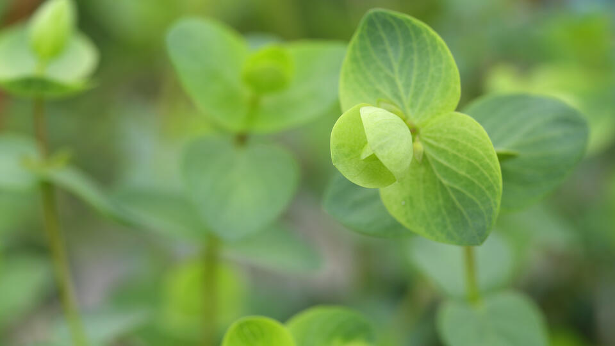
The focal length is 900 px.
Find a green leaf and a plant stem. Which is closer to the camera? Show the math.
Green leaf: pixel (450, 183), depth: about 15.3 cm
Plant stem: pixel (471, 276), depth: about 18.2 cm
Comparison: 15.3 < 18.2
Closer to the camera: green leaf
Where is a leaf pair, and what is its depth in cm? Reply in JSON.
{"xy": [412, 123], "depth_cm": 15.6}
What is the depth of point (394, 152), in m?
0.14
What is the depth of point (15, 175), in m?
0.20
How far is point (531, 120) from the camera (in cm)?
16.9
